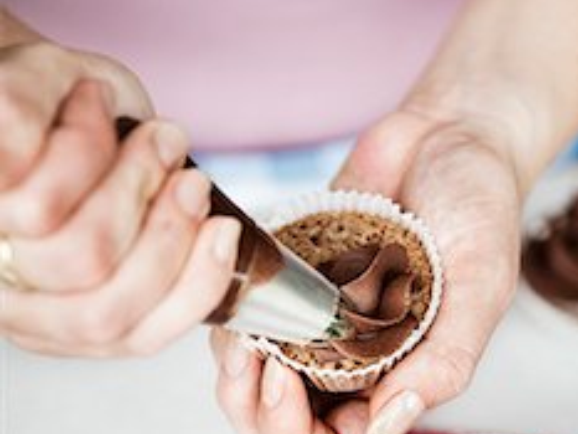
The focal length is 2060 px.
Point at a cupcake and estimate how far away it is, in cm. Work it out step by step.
Location: (365, 283)
Edges: (358, 194), (363, 385)
Size in pixels = √((363 − 358)² + (385 − 194)²) = 191 px
True size ≈ 6.5 cm
Depth = focal length × true size ÷ size in pixels = 2060 × 6.5 ÷ 191 = 70.1 cm
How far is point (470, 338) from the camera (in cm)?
69.2
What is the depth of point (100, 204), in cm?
56.8
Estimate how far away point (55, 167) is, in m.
0.560
